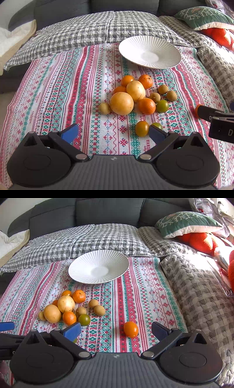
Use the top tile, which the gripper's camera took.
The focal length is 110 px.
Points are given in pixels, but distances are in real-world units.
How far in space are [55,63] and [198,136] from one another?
0.47 metres

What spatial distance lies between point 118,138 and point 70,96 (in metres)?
0.17

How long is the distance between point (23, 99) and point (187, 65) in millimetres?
605

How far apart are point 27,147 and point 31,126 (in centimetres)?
24.6

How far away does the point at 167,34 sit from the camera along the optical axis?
366 millimetres

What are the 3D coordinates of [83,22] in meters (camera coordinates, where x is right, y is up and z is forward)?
(-0.166, 0.426, 0.473)

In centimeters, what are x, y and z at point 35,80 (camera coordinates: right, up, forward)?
(-30.4, 7.8, 34.2)

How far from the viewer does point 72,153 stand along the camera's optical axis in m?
0.06

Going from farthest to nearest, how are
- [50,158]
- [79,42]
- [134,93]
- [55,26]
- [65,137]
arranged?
[55,26], [79,42], [134,93], [65,137], [50,158]

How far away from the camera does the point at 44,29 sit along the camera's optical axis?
63.6cm

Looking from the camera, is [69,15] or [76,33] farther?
[69,15]

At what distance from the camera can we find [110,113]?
0.24 m

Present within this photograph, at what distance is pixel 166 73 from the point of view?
286mm

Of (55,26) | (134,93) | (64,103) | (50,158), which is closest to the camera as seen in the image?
(50,158)

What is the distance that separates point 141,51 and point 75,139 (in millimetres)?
346

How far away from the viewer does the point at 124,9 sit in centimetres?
62.0

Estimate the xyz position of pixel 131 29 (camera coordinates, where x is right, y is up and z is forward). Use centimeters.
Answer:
(7.5, 29.6, 38.6)

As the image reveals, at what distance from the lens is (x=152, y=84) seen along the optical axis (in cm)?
26.1

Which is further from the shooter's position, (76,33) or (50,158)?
(76,33)

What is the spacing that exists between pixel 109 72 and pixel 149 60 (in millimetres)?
142

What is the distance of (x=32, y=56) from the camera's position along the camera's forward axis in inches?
17.04

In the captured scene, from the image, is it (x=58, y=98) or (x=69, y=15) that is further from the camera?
(x=69, y=15)

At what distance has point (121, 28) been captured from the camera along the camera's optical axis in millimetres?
394
